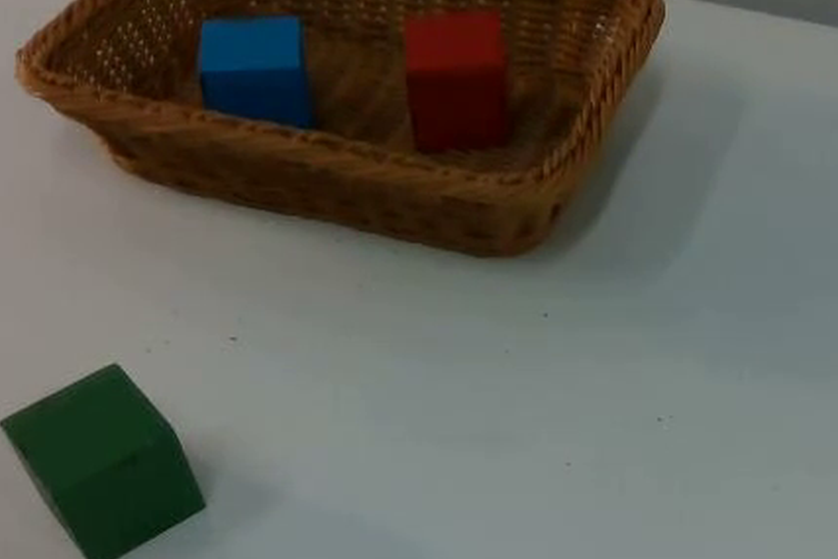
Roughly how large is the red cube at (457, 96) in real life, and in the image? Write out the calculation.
Physical size ~ 6.7 cm
Edges: (451, 12), (462, 147)
Size in the image = sqrt((462 - 451)**2 + (147 - 12)**2) = 135 px
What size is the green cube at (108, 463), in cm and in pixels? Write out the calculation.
Physical size ~ 6.7 cm
Edges: (64, 388), (151, 537)
Size in the image = sqrt((151 - 64)**2 + (537 - 388)**2) = 173 px
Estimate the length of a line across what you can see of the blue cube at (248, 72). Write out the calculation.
Physical size ~ 5.0 cm
Edges: (201, 75), (305, 70)
Size in the image = sqrt((305 - 201)**2 + (75 - 70)**2) = 104 px
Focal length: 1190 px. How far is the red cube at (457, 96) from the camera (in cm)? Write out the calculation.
Distance from the camera = focal length * physical size / size in the image = 1190 * 6.7 / 135 = 59.1 cm
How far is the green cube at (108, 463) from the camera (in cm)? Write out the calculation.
Distance from the camera = focal length * physical size / size in the image = 1190 * 6.7 / 173 = 46.1 cm
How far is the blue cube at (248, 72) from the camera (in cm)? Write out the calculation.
Distance from the camera = focal length * physical size / size in the image = 1190 * 5.0 / 104 = 57.2 cm
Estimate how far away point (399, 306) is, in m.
0.568
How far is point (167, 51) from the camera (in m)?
0.671
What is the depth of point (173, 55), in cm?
67.4
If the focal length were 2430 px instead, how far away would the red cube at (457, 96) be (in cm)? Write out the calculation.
Distance from the camera = focal length * physical size / size in the image = 2430 * 6.7 / 135 = 120.6 cm
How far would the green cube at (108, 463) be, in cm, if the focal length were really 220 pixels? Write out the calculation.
Distance from the camera = focal length * physical size / size in the image = 220 * 6.7 / 173 = 8.5 cm
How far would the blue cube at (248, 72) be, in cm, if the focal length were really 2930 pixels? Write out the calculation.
Distance from the camera = focal length * physical size / size in the image = 2930 * 5.0 / 104 = 140.9 cm
